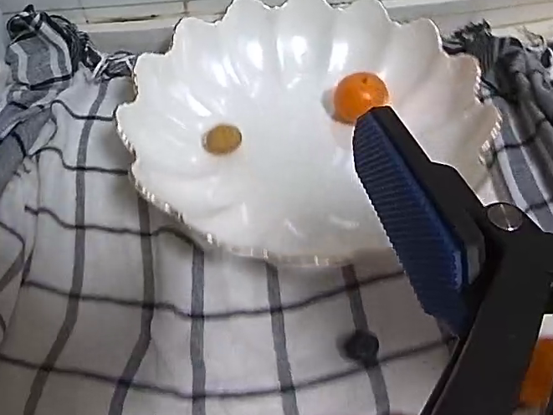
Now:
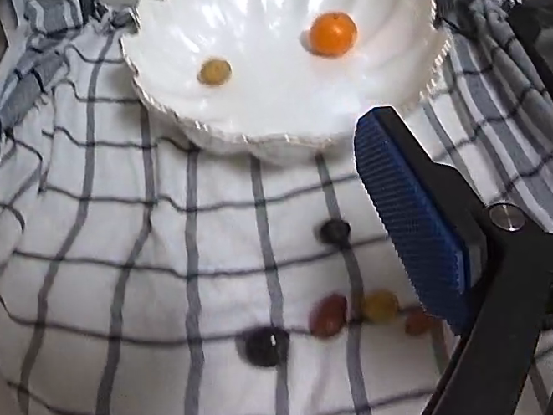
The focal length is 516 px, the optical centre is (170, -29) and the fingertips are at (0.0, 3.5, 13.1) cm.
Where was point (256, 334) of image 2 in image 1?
out of view
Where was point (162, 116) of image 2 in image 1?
[163, 214]
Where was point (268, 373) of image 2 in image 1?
out of view
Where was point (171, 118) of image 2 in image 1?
[174, 218]
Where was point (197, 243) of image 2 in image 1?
[203, 357]
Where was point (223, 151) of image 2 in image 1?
[235, 256]
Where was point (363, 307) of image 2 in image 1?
out of view
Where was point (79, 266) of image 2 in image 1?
[69, 382]
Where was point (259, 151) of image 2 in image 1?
[277, 262]
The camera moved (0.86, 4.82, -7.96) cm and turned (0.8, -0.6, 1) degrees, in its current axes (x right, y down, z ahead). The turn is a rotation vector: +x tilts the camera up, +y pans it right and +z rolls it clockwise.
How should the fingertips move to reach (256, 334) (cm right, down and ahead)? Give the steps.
Match in image 1: out of view, so can't triangulate
Estimated depth ~ 25.3 cm
Right of the camera ~ 5.2 cm
Down from the camera ~ 22.0 cm
From the fingertips = (right, down, depth) - fingertips = (5.2, 22.0, 25.3) - (0.0, 3.5, 13.1) = (5.2, 18.5, 12.2) cm
Would the fingertips close on that exact spot? no
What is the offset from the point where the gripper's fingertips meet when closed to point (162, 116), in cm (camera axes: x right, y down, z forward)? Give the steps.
Match in image 1: (163, 214)
Lens distortion: too large to triangulate
Estimated depth ~ 37.4 cm
Right of the camera ~ -0.6 cm
Down from the camera ~ 10.8 cm
From the fingertips = (right, down, depth) - fingertips = (-0.6, 10.8, 37.4) - (0.0, 3.5, 13.1) = (-0.6, 7.3, 24.3) cm
Would the fingertips close on that exact spot? no
